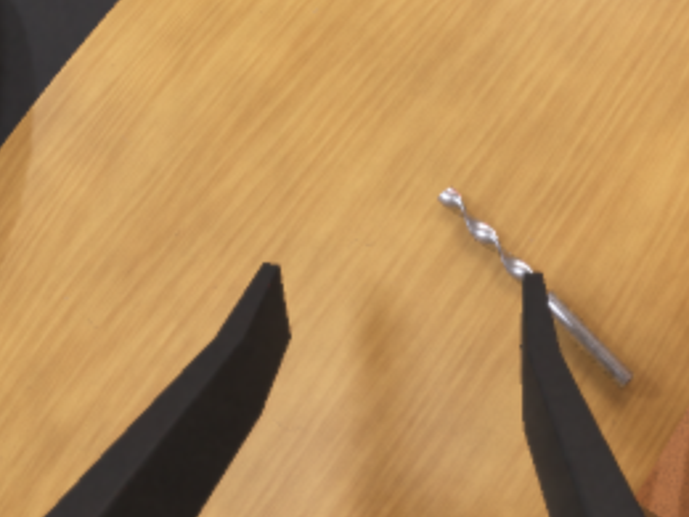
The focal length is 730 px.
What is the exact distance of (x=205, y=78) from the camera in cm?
24.2

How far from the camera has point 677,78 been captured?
0.207 metres

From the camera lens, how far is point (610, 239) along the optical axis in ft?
0.665

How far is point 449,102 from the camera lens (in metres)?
0.222

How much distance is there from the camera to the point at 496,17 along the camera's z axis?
0.224m

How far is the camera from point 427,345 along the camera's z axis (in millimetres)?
208
